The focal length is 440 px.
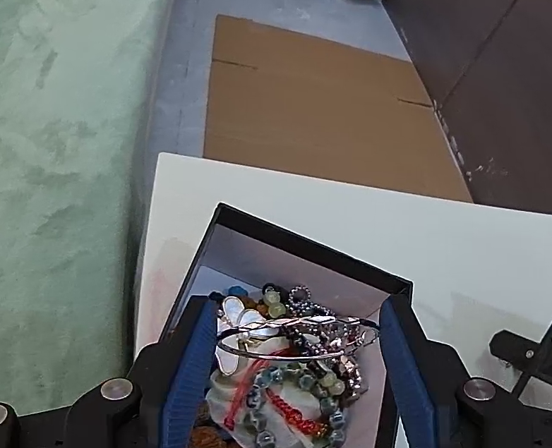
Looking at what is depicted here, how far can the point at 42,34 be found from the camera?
310 millimetres

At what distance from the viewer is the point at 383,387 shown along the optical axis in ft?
0.607

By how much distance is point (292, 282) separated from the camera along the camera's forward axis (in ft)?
0.747

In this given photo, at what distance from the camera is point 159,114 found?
35.39 inches

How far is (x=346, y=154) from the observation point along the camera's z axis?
3.277ft

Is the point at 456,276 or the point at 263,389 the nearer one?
the point at 263,389

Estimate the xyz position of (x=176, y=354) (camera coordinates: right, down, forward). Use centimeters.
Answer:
(-2.3, 3.0, 9.5)

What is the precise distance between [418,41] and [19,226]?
4.640ft

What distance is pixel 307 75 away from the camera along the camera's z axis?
1.130m

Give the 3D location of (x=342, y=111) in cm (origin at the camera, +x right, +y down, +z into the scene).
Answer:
(16.9, -28.7, 108.1)

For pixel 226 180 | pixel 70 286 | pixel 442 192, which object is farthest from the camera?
pixel 442 192

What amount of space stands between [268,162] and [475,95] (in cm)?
61.0

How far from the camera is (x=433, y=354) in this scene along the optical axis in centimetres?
9.0

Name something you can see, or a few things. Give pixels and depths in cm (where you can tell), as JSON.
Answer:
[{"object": "white table", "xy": [489, 254], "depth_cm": 32.0}, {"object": "black jewelry box", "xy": [387, 437], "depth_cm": 16.1}, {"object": "silver bangle", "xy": [291, 338]}]

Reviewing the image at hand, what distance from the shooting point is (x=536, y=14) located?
81.9cm

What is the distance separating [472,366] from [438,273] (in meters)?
0.072

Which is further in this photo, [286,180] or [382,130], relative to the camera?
[382,130]

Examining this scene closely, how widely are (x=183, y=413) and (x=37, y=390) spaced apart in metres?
0.138
